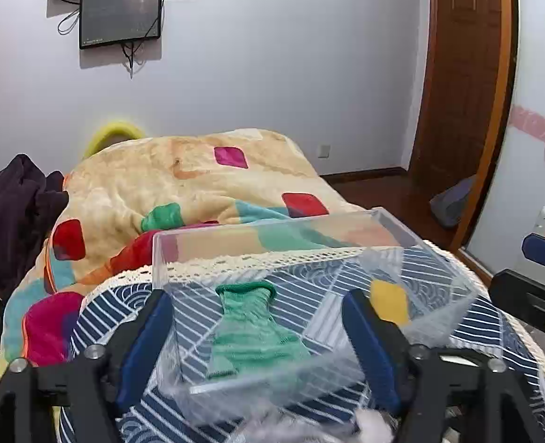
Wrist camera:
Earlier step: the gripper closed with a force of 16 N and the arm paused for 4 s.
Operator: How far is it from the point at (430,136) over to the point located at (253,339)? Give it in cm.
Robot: 224.9cm
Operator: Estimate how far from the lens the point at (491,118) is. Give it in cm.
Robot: 93.5cm
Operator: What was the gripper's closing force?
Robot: 16 N
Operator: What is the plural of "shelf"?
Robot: Shelves
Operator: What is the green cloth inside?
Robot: A clear plastic bin
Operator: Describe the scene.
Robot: A clear plastic bin holding a green cloth and a small yellow item sits on a dark patterned fabric, with dark gripper parts in the foreground. Behind it is a colourful, rumpled blanket against a pale wall. A dark screen hangs high on the wall, and there is a brown wooden door on the right.
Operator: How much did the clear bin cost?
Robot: I can't tell the bin's price from a photo.
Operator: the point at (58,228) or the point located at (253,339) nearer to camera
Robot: the point located at (253,339)
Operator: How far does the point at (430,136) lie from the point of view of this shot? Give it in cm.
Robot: 193.3cm
